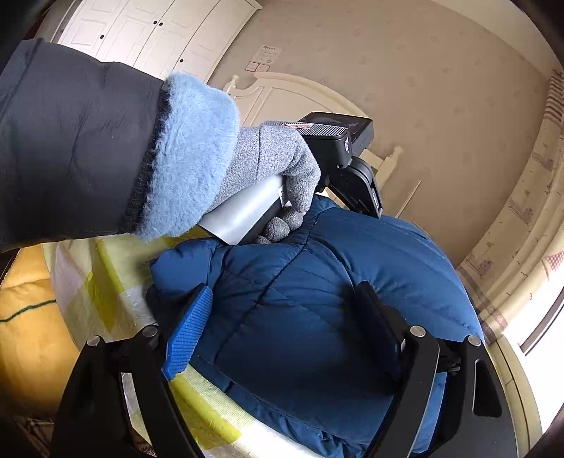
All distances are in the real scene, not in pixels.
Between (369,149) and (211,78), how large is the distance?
69.75 inches

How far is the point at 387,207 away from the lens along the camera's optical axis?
1.195 m

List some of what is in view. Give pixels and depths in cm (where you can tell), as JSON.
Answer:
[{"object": "yellow blanket", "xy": [31, 317]}, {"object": "jacket", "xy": [317, 299], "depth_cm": 10.6}]

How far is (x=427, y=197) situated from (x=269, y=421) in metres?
1.335

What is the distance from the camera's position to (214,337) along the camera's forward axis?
100 millimetres

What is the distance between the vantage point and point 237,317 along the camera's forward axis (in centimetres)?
10.4

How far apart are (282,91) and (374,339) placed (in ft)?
5.521

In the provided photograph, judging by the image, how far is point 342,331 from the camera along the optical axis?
0.309 feet

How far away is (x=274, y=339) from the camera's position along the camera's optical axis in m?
0.094

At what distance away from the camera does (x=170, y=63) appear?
1.337 meters

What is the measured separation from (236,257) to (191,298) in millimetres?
37

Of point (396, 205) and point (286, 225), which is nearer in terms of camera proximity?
point (286, 225)

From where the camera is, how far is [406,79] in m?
0.976

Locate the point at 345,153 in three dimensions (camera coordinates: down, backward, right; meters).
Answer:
(-0.065, -0.163, 0.050)

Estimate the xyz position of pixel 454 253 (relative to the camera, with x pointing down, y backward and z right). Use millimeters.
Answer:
(115, -1012, 1028)

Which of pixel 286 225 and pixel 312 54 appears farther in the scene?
pixel 312 54

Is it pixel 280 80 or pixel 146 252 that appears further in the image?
pixel 280 80

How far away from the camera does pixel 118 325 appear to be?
112 millimetres
